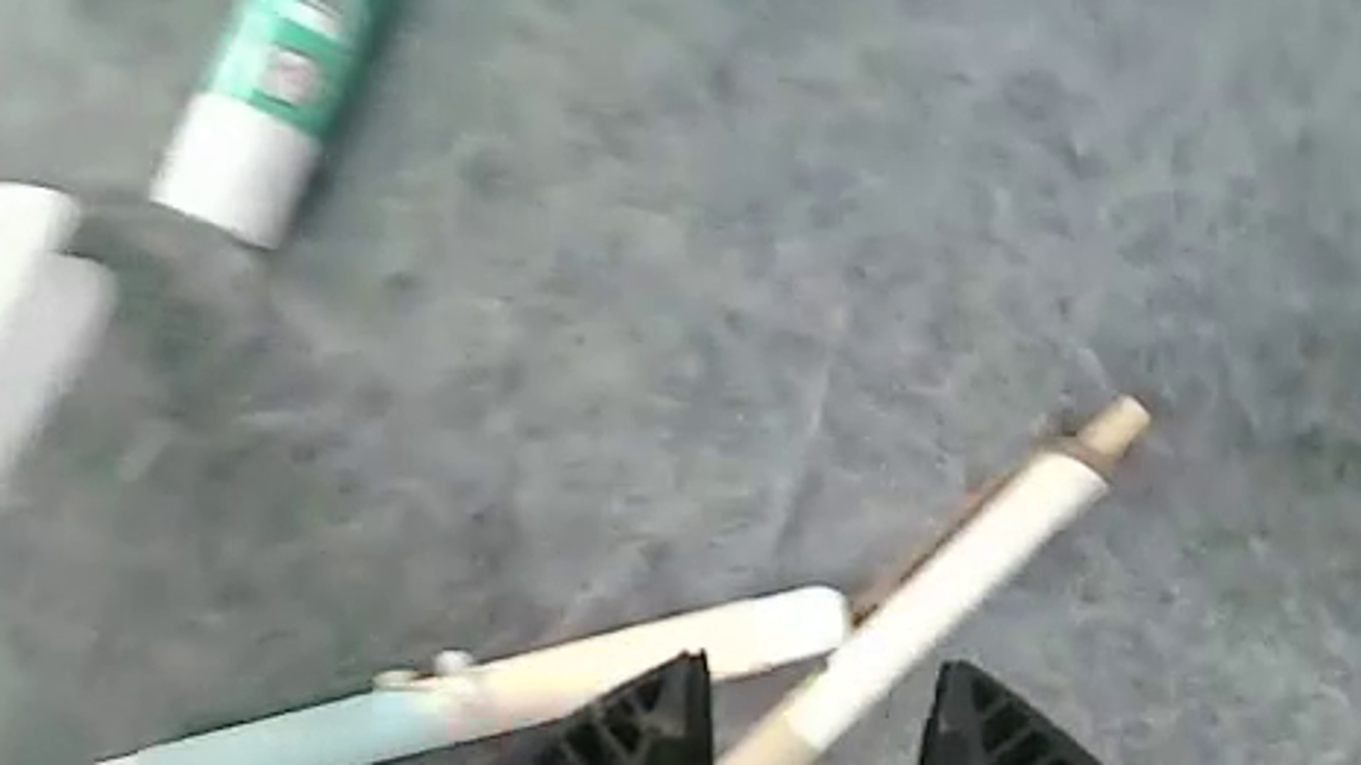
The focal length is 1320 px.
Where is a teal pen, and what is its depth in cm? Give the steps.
Position in the image: (406, 716)
Edges: (445, 664), (463, 739)
Size in pixels = √((463 - 445)² + (739 - 664)²) = 77 px
Real size ≈ 1.4 cm
Distance = focal length × real size / size in pixels = 1320 × 1.4 / 77 = 24.0 cm
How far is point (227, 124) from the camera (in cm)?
24.8
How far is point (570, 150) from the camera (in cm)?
24.5
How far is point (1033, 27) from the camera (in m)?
0.235
